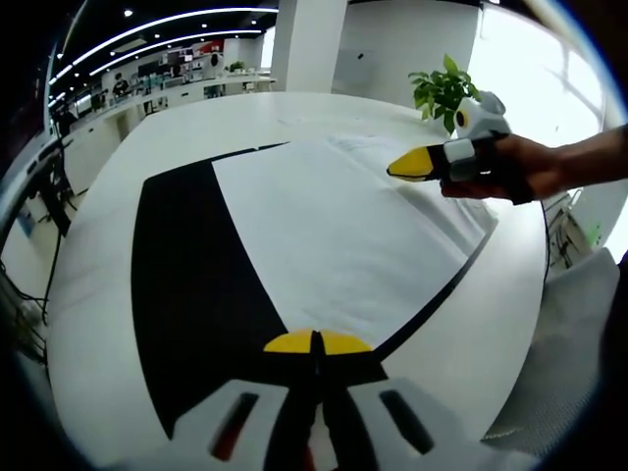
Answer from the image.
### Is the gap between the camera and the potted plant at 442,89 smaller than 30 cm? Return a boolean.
False

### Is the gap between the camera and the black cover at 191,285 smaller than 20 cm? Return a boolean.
True

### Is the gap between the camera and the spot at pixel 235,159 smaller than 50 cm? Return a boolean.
True

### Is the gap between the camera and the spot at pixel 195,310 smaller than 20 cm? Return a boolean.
True

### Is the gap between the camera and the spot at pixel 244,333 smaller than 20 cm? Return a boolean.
True

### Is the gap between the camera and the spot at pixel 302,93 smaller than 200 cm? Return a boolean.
True

